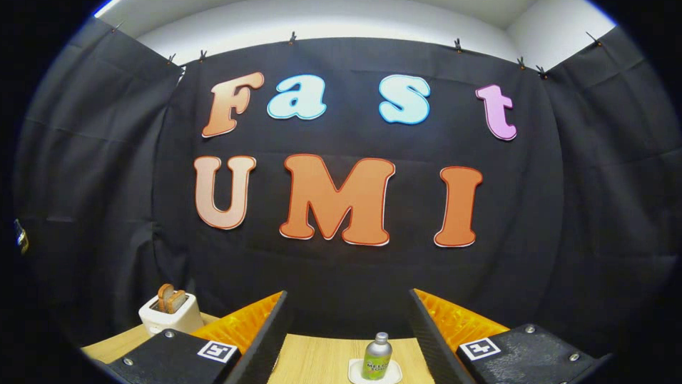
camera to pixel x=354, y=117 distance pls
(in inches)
29.7 inches.

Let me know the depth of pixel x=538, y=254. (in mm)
646 millimetres.

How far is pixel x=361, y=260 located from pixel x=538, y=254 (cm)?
72.5 centimetres.

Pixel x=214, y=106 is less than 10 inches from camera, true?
No.

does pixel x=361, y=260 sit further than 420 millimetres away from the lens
Yes.

